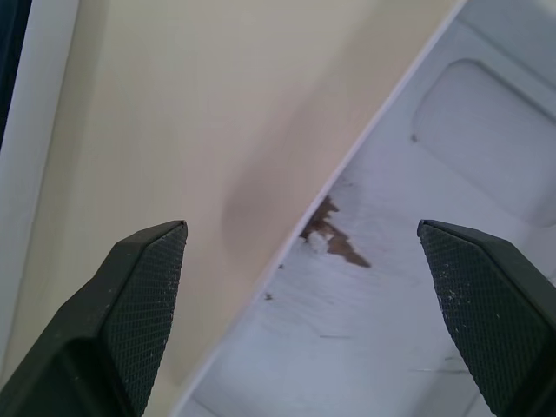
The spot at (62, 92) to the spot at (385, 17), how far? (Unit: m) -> I'd say 0.135 meters.
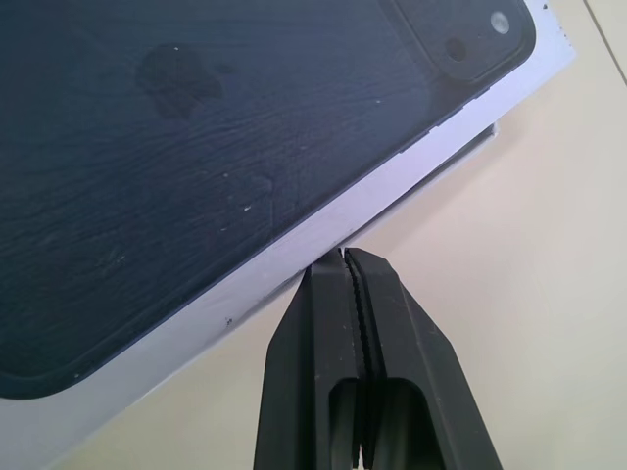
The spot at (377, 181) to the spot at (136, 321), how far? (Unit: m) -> I'd say 0.063 meters.
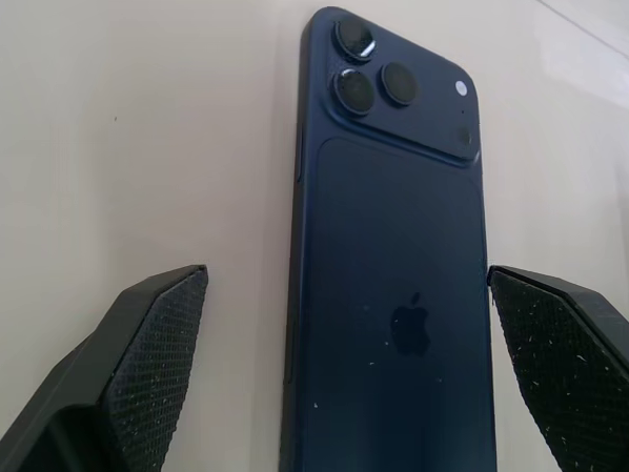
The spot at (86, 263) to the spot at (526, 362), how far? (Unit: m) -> I'd say 0.096 meters.
